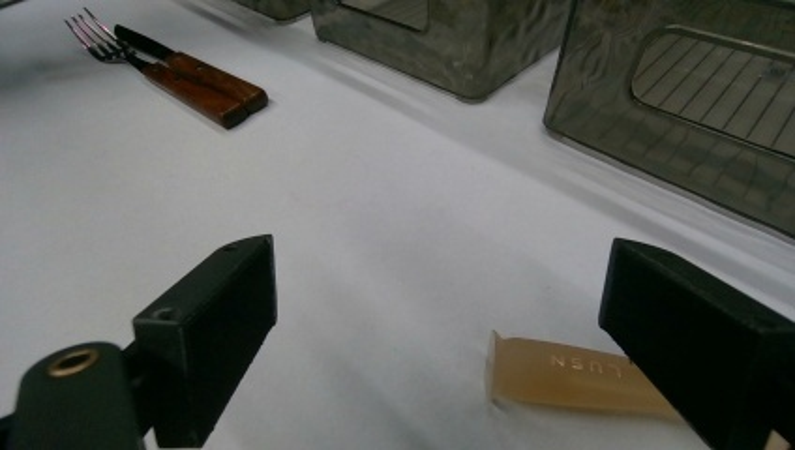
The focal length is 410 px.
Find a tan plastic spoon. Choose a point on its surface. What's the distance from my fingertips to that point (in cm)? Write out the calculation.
Where the fingertips would meet: at (429, 256), depth: about 11.2 cm
Tan plastic spoon: at (563, 374), depth: about 11.5 cm
Forward = object depth - fingertip depth = 11.5 - 11.2 = 0.3 cm
Right of the fingertips: about 3.8 cm
Down from the fingertips: about 3.4 cm
Distance = sqrt(forward^2 + right^2 + down^2) = sqrt(0.3^2 + 3.8^2 + 3.4^2) = 5.1 cm
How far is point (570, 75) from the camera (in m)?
0.180
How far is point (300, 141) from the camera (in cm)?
21.8
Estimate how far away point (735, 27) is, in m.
0.132
